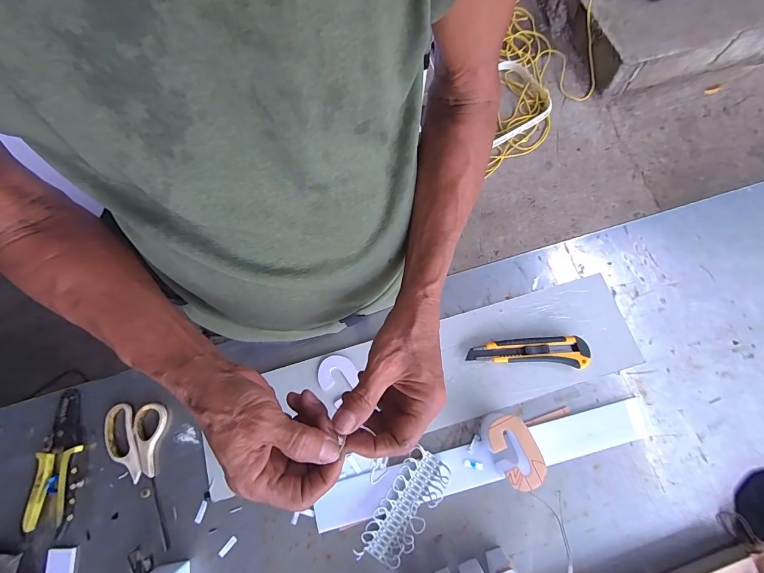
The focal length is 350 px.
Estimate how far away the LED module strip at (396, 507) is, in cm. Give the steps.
Opposite edges: (423, 448), (359, 560)
Actual size across the view ≈ 16.2 cm
Size in the image = √((423 - 359)² + (560 - 448)²) = 129 px
Depth = focal length · actual size / size in the image = 350 · 16.2 / 129 = 44.0 cm
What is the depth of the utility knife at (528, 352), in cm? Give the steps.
Opposite edges: (470, 349), (591, 356)
Actual size across the view ≈ 16.8 cm
Size in the image = √((591 - 470)² + (356 - 349)²) = 121 px
Depth = focal length · actual size / size in the image = 350 · 16.8 / 121 = 48.6 cm
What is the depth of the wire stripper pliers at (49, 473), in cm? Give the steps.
Opposite edges: (64, 392), (34, 539)
Actual size across the view ≈ 19.4 cm
Size in the image = √((64 - 34)² + (539 - 392)²) = 150 px
Depth = focal length · actual size / size in the image = 350 · 19.4 / 150 = 45.3 cm
